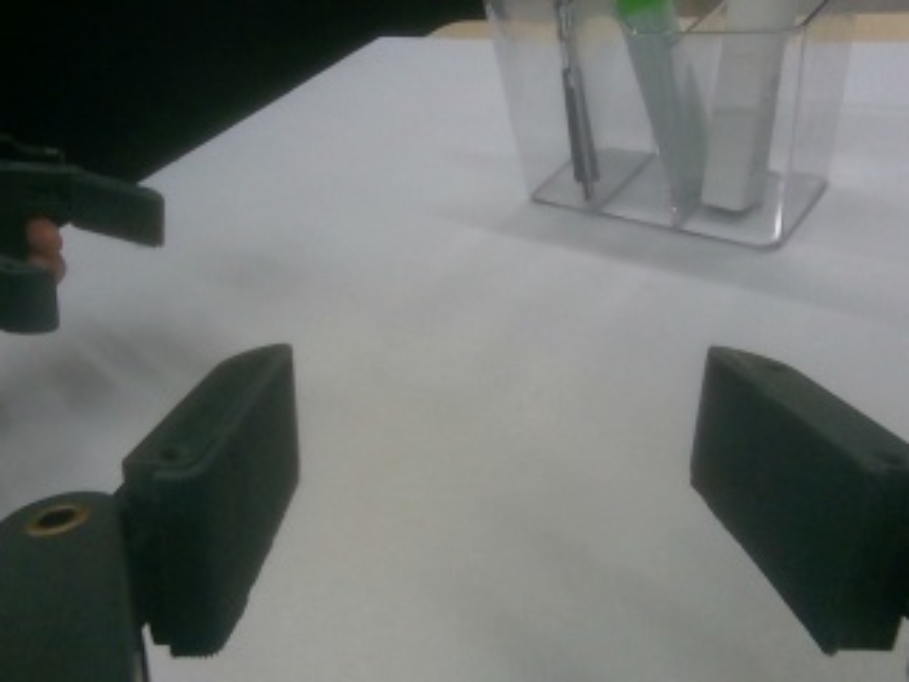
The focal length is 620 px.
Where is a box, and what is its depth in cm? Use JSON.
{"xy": [677, 92], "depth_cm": 23.1}
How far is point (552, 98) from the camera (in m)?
0.271
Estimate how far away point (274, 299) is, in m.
0.323
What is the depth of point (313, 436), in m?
0.242
